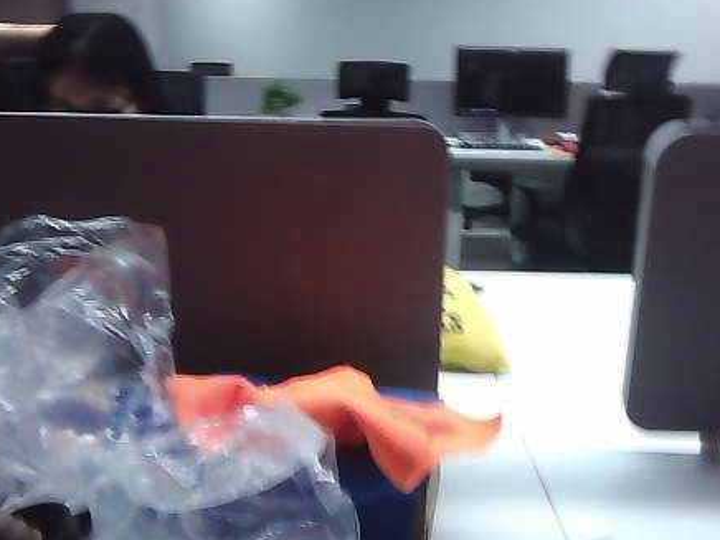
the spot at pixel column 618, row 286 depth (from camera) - 1471 millimeters
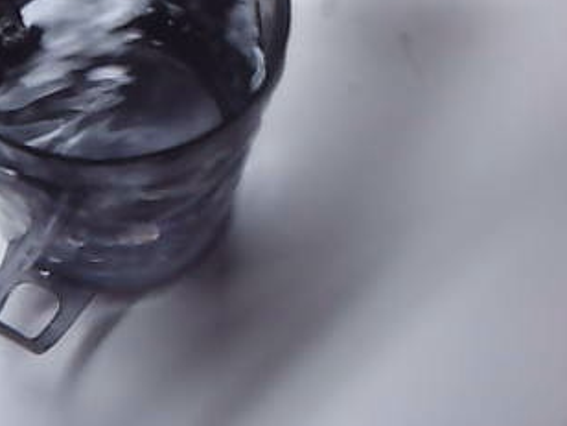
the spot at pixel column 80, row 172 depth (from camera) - 150 millimeters
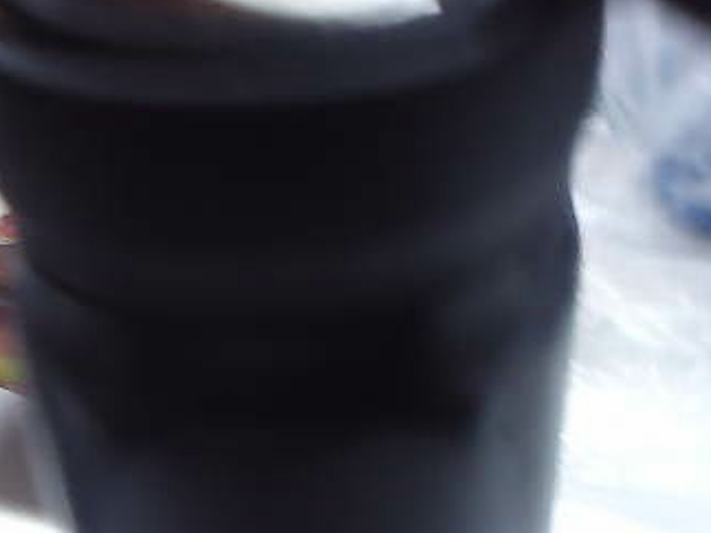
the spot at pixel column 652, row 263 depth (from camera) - 342 millimeters
